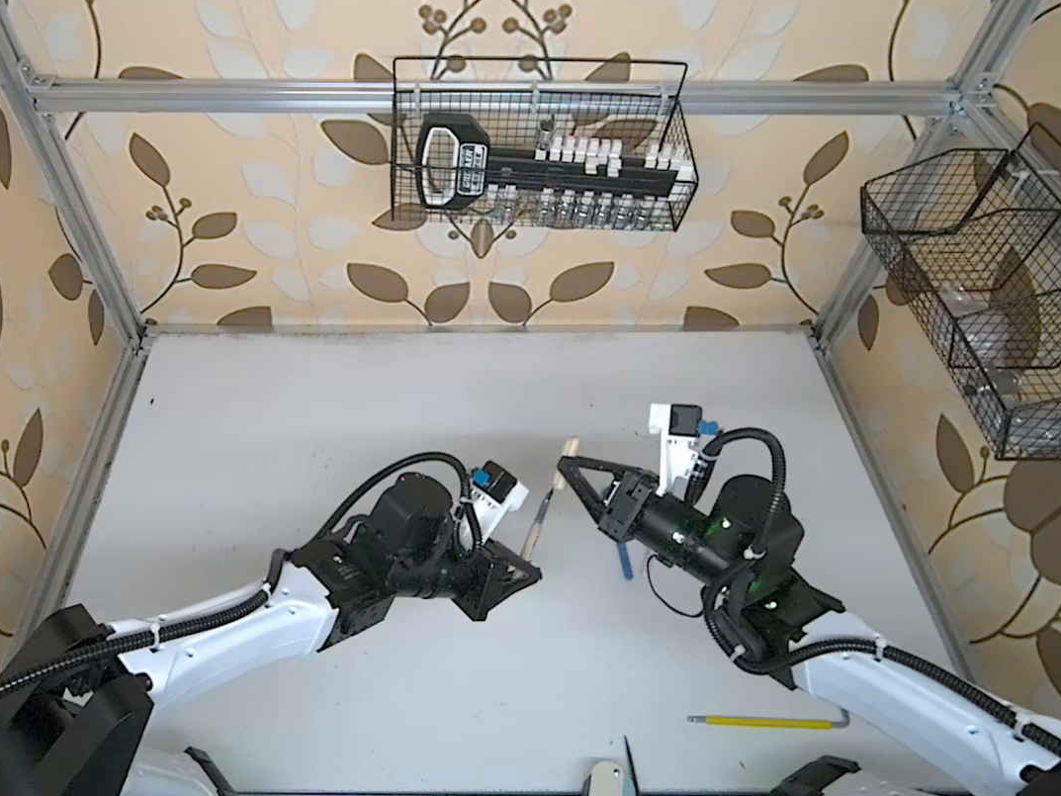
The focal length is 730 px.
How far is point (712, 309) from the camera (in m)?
1.233
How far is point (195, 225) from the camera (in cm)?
111.1
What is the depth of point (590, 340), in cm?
121.4
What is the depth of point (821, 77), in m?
0.924
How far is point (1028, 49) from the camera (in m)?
0.862
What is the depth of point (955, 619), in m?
0.953
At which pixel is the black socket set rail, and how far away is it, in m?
(571, 179), 0.835 m
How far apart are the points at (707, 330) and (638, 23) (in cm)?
54.2
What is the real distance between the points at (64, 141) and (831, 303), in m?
1.193
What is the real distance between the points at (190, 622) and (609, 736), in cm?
53.5
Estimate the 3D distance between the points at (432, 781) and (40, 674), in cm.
50.4
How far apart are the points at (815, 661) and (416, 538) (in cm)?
33.3
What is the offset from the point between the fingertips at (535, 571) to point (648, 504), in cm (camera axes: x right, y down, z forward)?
9.5, -8.4, -9.3
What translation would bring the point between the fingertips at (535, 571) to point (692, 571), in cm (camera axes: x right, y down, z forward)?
12.9, -2.7, -11.7
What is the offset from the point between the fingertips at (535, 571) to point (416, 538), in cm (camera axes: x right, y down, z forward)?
-12.5, -6.1, -13.8
